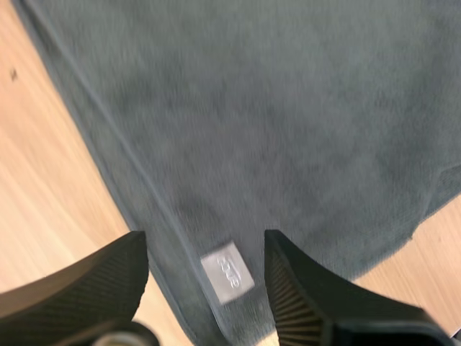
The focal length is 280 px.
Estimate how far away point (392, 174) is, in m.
0.23
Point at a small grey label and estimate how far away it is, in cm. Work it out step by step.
Position in the image: (225, 267)
Opposite edges: (216, 251), (239, 296)
Apparent span = √((239 − 216)² + (296 − 251)²) = 51 px
Actual span ≈ 3.5 cm
Depth = focal length × actual span / apparent span = 280 × 3.5 / 51 = 19.2 cm
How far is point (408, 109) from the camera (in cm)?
23.8
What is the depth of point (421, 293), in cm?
23.0
